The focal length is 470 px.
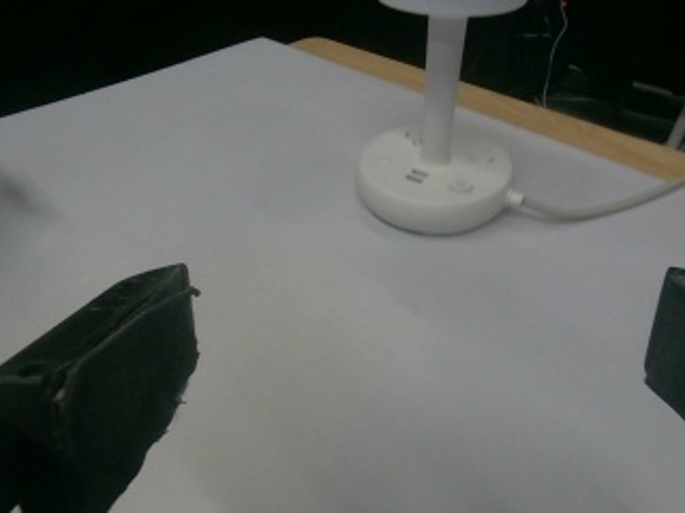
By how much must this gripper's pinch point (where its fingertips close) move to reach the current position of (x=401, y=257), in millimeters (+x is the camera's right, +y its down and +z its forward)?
(24, -6, 202)

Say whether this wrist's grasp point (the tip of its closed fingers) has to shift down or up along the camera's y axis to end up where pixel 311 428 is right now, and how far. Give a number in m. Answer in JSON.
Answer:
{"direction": "down", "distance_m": 0.077}

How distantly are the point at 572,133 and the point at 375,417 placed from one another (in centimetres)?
39.0

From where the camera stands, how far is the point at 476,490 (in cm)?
20.1

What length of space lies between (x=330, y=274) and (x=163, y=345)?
0.228m

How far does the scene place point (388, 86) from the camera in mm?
521

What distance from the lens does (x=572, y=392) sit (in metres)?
0.232

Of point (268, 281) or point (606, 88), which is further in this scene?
point (606, 88)

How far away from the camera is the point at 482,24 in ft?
5.222

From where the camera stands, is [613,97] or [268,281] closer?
[268,281]

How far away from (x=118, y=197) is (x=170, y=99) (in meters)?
0.181

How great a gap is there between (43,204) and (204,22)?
48.6 centimetres

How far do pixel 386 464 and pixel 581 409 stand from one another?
10.2cm

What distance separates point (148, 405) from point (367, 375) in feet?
0.600

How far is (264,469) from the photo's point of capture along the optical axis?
0.214m

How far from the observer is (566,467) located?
20.5cm

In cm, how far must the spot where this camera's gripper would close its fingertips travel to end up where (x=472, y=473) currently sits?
13.8

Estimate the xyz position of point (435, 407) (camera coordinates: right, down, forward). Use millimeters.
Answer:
(47, 76, 231)

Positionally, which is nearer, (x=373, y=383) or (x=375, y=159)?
(x=373, y=383)

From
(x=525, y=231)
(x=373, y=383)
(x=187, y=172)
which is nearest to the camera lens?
(x=373, y=383)

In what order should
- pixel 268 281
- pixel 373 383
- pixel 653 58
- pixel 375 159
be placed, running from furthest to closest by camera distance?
pixel 653 58 > pixel 375 159 > pixel 268 281 > pixel 373 383

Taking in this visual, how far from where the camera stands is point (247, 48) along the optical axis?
627 millimetres

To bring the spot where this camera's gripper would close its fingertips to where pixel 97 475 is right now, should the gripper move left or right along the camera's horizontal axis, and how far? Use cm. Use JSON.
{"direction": "left", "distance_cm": 4.8}

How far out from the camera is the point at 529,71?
6.104ft

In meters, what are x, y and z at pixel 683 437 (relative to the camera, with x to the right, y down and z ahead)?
(0.163, 0.086, 0.210)

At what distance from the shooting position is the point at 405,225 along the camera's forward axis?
32.4cm

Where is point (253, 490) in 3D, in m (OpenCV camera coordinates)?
(-0.039, 0.103, 0.207)
